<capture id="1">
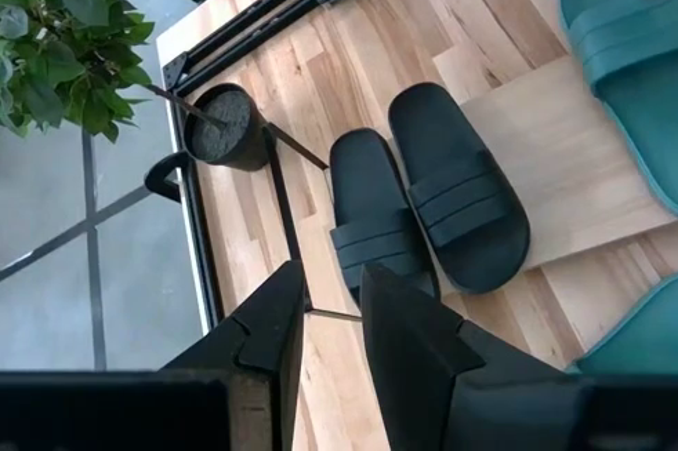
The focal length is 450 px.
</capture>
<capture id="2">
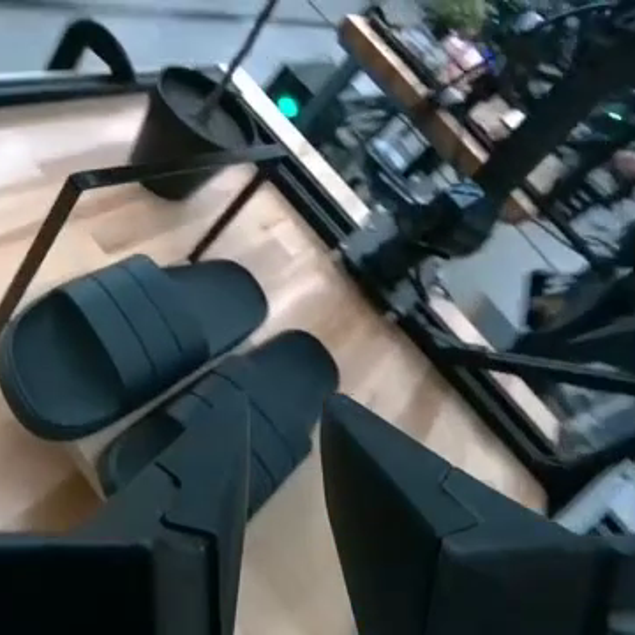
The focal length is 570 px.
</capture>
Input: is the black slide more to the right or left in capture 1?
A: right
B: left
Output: A: right
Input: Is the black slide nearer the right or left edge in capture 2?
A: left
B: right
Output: A: left
